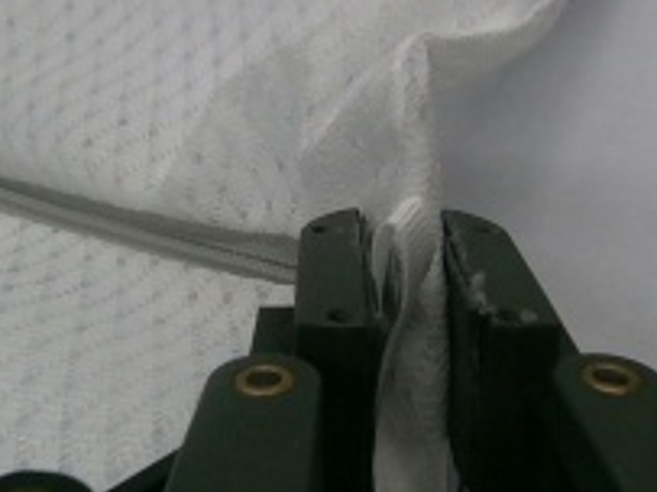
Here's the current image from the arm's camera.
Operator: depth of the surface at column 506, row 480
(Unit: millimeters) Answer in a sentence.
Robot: The surface at column 506, row 480 is at a depth of 73 millimeters.
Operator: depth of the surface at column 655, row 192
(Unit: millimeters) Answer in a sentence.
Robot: The surface at column 655, row 192 is at a depth of 135 millimeters.
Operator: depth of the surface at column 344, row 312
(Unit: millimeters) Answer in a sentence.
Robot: The surface at column 344, row 312 is at a depth of 77 millimeters.
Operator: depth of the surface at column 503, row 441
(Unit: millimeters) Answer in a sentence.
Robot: The surface at column 503, row 441 is at a depth of 72 millimeters.
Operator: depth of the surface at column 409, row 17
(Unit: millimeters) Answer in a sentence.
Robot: The surface at column 409, row 17 is at a depth of 137 millimeters.
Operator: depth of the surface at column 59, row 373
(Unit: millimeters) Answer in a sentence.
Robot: The surface at column 59, row 373 is at a depth of 111 millimeters.
